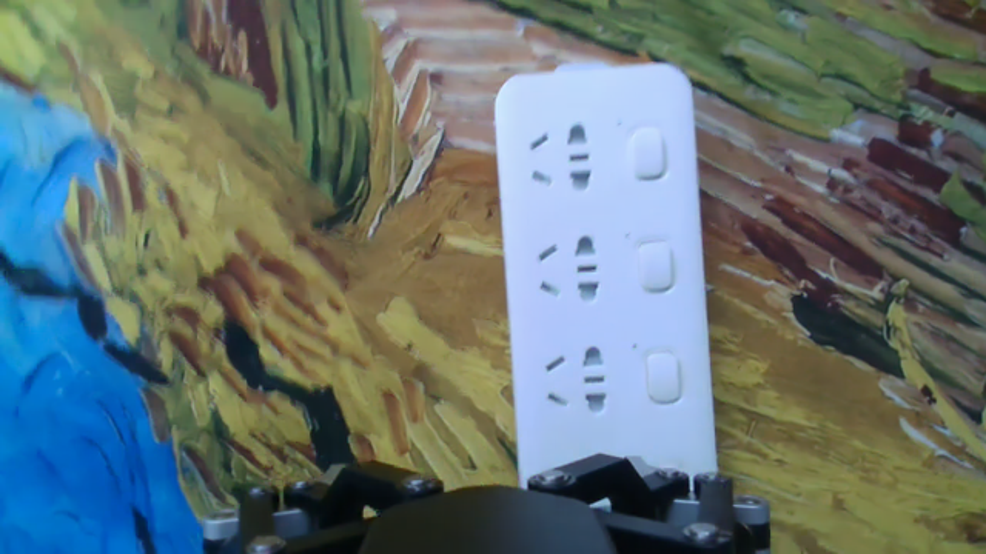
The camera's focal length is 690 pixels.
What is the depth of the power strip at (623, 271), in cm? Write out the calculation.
Actual size ≈ 7.3 cm
Edge pixels: (505, 280), (703, 266)
Size in the image = √((703 - 505)² + (280 - 266)²) = 198 px
Depth = focal length · actual size / size in the image = 690 · 7.3 / 198 = 25.4 cm
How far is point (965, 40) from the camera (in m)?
0.282
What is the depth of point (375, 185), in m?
0.284
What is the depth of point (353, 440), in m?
0.285
